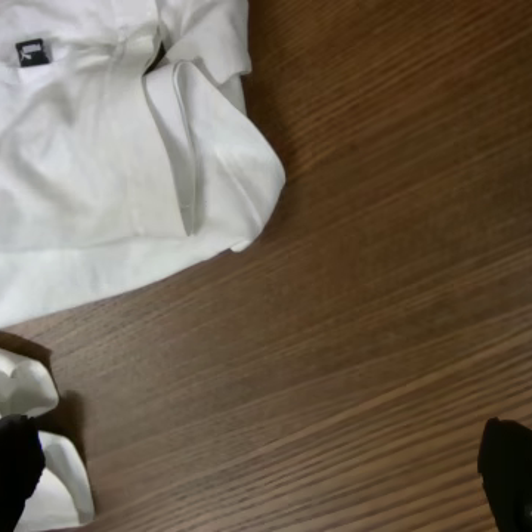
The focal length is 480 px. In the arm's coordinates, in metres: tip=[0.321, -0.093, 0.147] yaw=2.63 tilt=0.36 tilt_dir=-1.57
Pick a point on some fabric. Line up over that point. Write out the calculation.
Fabric: pixel (9, 189)
Going straight down, the gripper lands at: (317, 297)
Offset right in the image ≈ -0.180 m
Offset up in the image ≈ 0.056 m
Image right, in the arm's axes = (cos(yaw), sin(yaw)) = (cos(2.63), sin(2.63)) = (-0.872, 0.490)
Image up, in the arm's axes = (-sin(yaw), cos(yaw)) = (-0.490, -0.872)
Move = offset right × image right + offset up × image up = -0.180 × (-0.872, 0.490) + 0.056 × (-0.490, -0.872) = (0.130, -0.137) m
Goal = tip + move = (0.321, -0.093) + (0.130, -0.137) = (0.451, -0.230) m
Distance to move = √(0.130² + (-0.137)²) = 0.189 m
Lined up before moving (within 0.02 m)? 0.189 ≥ 0.02, so no
